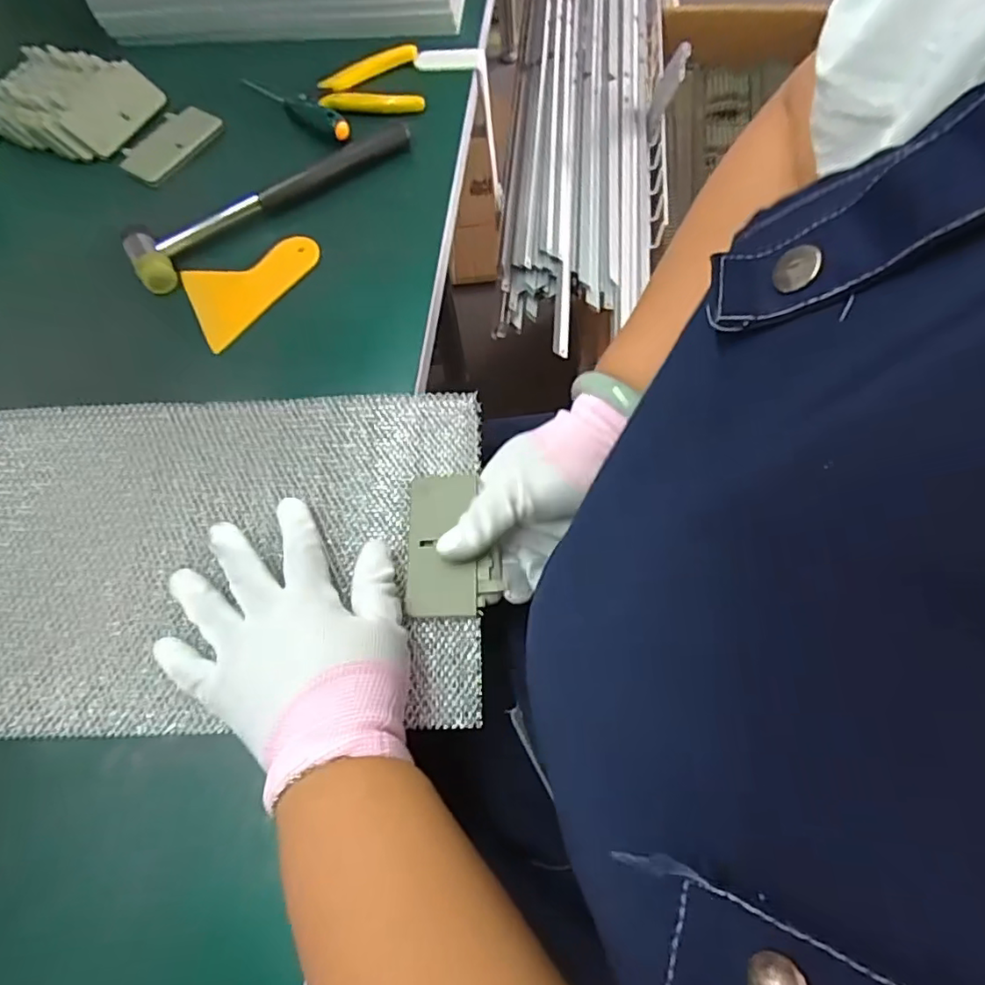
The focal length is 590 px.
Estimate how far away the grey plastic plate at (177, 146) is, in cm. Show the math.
Opposite edges: (133, 177), (209, 112)
Physical span across the line of sight: about 8.5 cm
Apparent span = sqrt((209 - 133)^2 + (177 - 112)^2) = 100 px
Distance = focal length * physical span / apparent span = 590 * 8.5 / 100 = 50.1 cm
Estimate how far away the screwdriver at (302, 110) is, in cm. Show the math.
Opposite edges: (242, 80), (350, 136)
Physical span across the line of sight: about 10.3 cm
Apparent span = sqrt((350 - 242)^2 + (136 - 80)^2) = 122 px
Distance = focal length * physical span / apparent span = 590 * 10.3 / 122 = 49.8 cm
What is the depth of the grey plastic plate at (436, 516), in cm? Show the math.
Opposite edges: (453, 474), (453, 618)
Physical span across the line of sight: about 8.5 cm
Apparent span = 618 - 474 = 144 px
Distance = focal length * physical span / apparent span = 590 * 8.5 / 144 = 34.8 cm
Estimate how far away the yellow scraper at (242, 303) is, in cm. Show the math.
Opposite edges: (193, 309), (321, 255)
Physical span across the line of sight: about 10.4 cm
Apparent span = sqrt((321 - 193)^2 + (309 - 255)^2) = 139 px
Distance = focal length * physical span / apparent span = 590 * 10.4 / 139 = 44.1 cm
